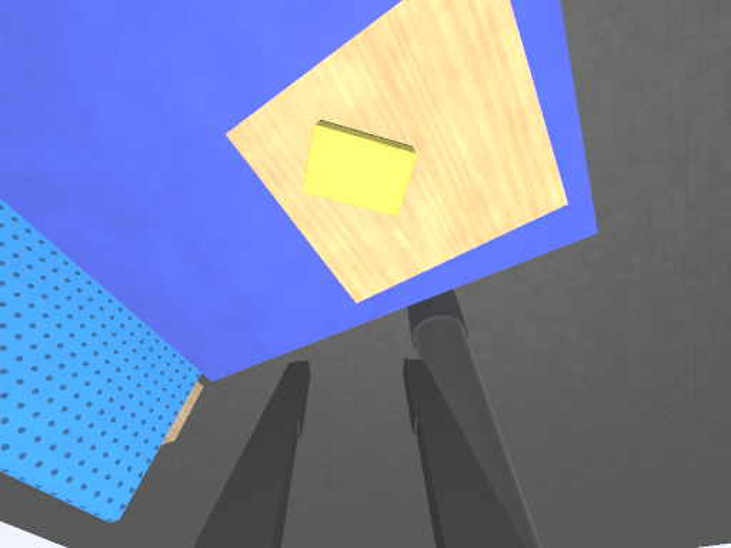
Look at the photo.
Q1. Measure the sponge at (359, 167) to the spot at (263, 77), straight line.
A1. About 13.8 cm apart.

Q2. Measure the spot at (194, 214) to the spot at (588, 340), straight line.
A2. About 180.8 cm apart.

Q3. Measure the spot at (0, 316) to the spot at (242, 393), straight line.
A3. About 159.0 cm apart.

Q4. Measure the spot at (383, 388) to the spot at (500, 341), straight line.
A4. About 68.2 cm apart.

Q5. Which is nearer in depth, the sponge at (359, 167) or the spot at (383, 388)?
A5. Looks like the sponge at (359, 167).

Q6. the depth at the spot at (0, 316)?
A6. Around 43.6 cm.

